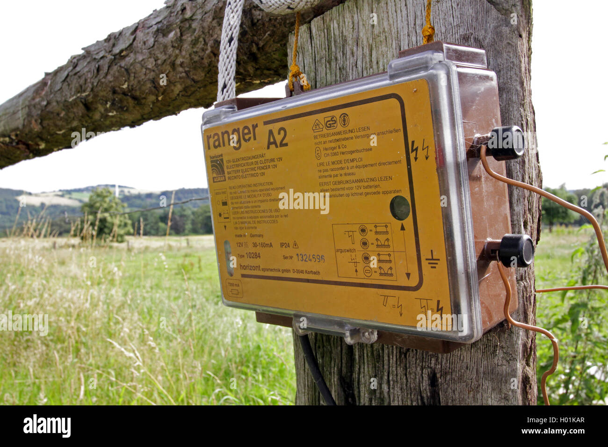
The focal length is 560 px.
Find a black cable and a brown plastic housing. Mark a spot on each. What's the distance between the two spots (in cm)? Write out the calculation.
Black cable: pixel (315, 370), depth: about 44.8 cm
Brown plastic housing: pixel (478, 187), depth: about 34.3 cm
Difference in the image plane: about 17.2 cm
Depth difference = 44.8 - 34.3 = 10.5 cm
Total distance = sqrt(difference in the image plane^2 + depth difference^2) = sqrt(17.2^2 + 10.5^2) = 20.2 cm
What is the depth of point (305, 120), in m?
0.386
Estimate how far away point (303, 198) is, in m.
0.391
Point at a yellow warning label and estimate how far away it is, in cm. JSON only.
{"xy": [332, 207], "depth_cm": 37.7}
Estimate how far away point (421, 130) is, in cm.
33.1
